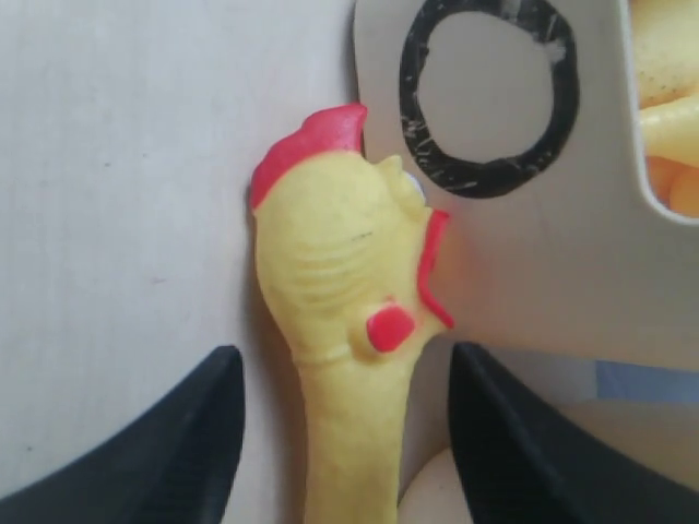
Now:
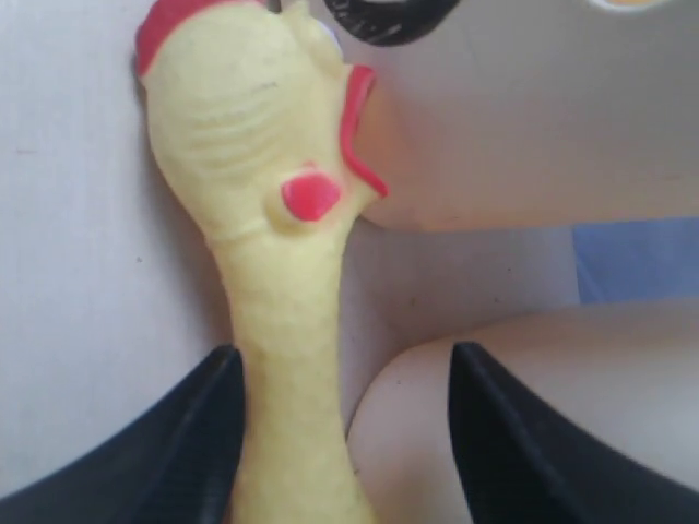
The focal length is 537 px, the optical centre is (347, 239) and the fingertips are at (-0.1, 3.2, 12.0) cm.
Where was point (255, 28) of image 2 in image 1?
[356, 183]
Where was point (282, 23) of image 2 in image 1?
[378, 176]
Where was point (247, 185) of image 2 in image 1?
[336, 316]
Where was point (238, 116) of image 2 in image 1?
[338, 260]
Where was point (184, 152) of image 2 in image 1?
[287, 286]
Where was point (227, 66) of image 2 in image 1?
[332, 216]
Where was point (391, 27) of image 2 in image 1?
[468, 182]
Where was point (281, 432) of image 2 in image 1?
out of view
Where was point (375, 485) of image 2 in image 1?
out of view
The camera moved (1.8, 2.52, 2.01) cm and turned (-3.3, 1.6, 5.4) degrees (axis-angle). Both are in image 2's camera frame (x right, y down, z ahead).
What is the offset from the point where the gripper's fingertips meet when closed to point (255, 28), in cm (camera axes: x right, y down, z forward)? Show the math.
Match in image 1: (356, 183)
Lens distortion: small
Corrected for the turn = (356, 183) rotated by (3.3, -1.6, -5.4) degrees = (334, 152)
Parallax in y = 152 − 28 = 124 px
Pixels from centre = 152 − 239 = -87 px
Depth = (focal length × move down − pixels from centre × move ahead) ÷ parallax = (537 × 2.52 − (-87) × 2.01) ÷ 124 = (1353.24 − (-174.87)) ÷ 124 = 1528.11 ÷ 124 = 12.3 cm
Right of the camera = (x − centre x) × depth ÷ focal length = (255 − 347) × 12.3 ÷ 537 = -2.1 cm
Down from the camera = (y − centre y) × depth ÷ focal length = (28 − 239) × 12.3 ÷ 537 = -4.8 cm
Offset = (right, down, depth) − fingertips = (-2.1, -4.8, 12.3) − (-0.1, 3.2, 12.0) = (-2.0, -8.0, 0.3) cm
Between the fingers? no
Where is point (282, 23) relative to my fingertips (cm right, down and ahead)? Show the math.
Match in image 1: (378, 176)
Lens distortion: small
Corrected for the turn = (378, 176) rotated by (3.3, -1.6, -5.4) degrees = (356, 143)
Parallax in y = 143 − 23 = 120 px
Pixels from centre = 143 − 239 = -96 px
Depth = (focal length × move down − pixels from centre × move ahead) ÷ parallax = (537 × 2.52 − (-96) × 2.01) ÷ 120 = (1353.24 − (-192.96)) ÷ 120 = 1546.2 ÷ 120 = 12.9 cm
Right of the camera = (x − centre x) × depth ÷ focal length = (282 − 347) × 12.9 ÷ 537 = -1.6 cm
Down from the camera = (y − centre y) × depth ÷ focal length = (23 − 239) × 12.9 ÷ 537 = -5.2 cm
Offset = (right, down, depth) − fingertips = (-1.6, -5.2, 12.9) − (-0.1, 3.2, 12.0) = (-1.5, -8.4, 0.9) cm
Between the fingers? no
